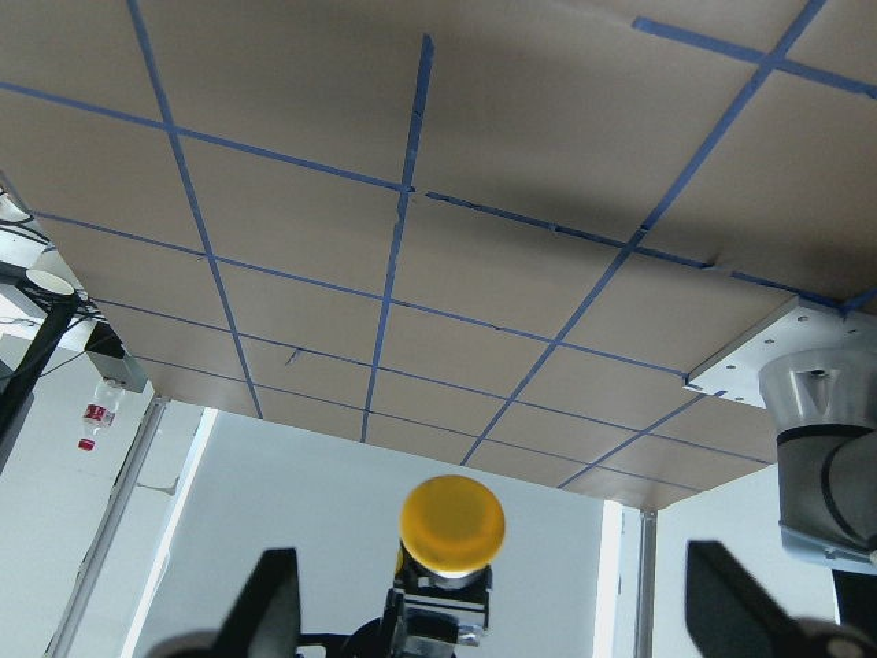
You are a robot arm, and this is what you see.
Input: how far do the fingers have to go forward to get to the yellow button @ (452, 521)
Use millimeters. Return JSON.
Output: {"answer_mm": 127}
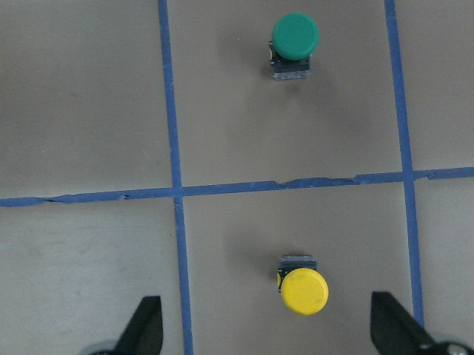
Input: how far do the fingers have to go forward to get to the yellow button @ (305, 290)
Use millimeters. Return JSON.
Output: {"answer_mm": 116}
